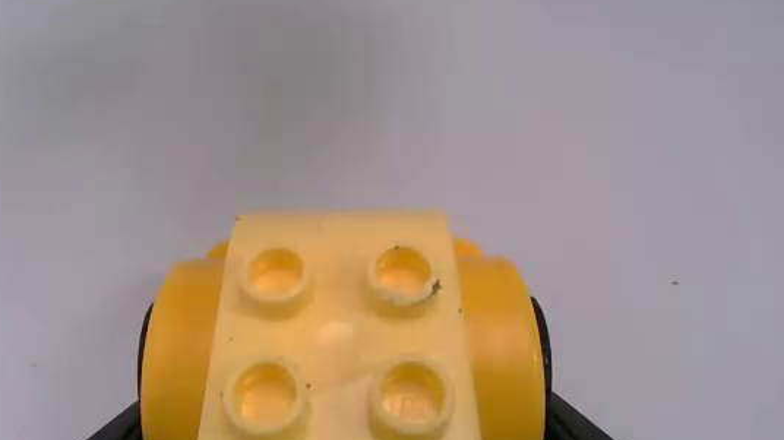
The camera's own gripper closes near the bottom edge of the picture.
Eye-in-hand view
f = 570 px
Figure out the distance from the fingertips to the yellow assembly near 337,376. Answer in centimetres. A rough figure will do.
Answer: 4 centimetres
